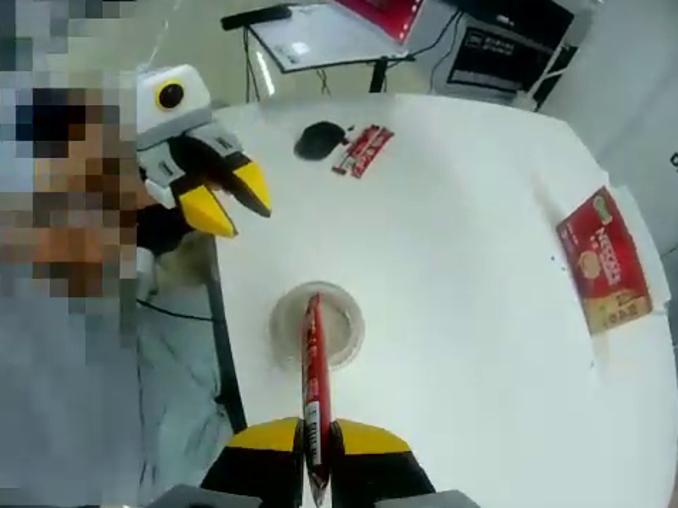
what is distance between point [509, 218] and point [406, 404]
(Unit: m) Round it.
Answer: Looks like 0.39 m.
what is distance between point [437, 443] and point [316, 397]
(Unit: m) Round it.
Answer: Looks like 0.31 m.
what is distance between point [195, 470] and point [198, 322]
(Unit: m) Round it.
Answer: Looks like 0.27 m.
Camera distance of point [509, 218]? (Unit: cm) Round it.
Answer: About 51 cm.
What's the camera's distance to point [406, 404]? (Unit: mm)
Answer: Somewhere near 345 mm.
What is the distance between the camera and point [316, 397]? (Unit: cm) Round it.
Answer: That's 12 cm.
